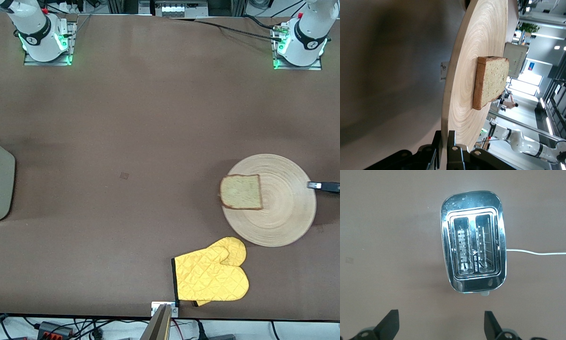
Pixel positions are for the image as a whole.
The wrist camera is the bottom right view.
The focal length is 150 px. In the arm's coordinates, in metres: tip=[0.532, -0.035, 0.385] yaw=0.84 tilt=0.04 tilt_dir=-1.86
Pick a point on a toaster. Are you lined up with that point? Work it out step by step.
Toaster: pixel (473, 241)
Going straight down, the gripper lands at: (450, 273)
Offset right in the picture: about 0.057 m
Offset up in the picture: about 0.080 m
Picture right, in the arm's axes = (cos(yaw), sin(yaw)) = (cos(0.84), sin(0.84)) = (0.667, 0.745)
Picture up, in the arm's axes = (-sin(yaw), cos(yaw)) = (-0.745, 0.667)
Move = offset right * picture right + offset up * picture up = 0.057 * (0.667, 0.745) + 0.080 * (-0.745, 0.667) = (-0.022, 0.096) m
Target = tip + move = (0.532, -0.035) + (-0.022, 0.096) = (0.510, 0.061) m
Length of the move = sqrt((-0.022)^2 + 0.096^2) = 0.098 m
Lined up (within 0.02 m)? 0.098 >= 0.02, so no
